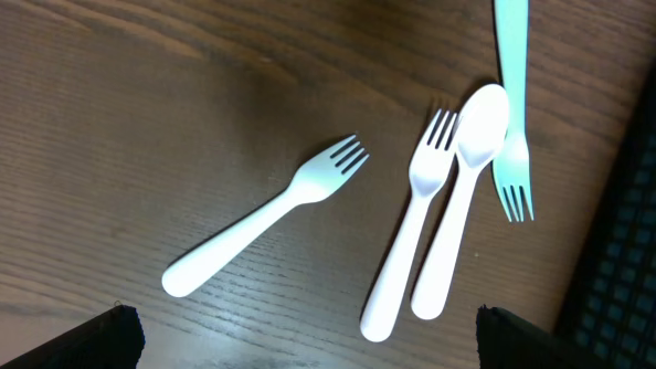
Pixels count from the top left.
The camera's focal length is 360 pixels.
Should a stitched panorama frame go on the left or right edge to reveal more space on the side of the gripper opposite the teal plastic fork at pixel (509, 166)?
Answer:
left
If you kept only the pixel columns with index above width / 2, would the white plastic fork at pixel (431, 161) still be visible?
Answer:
yes
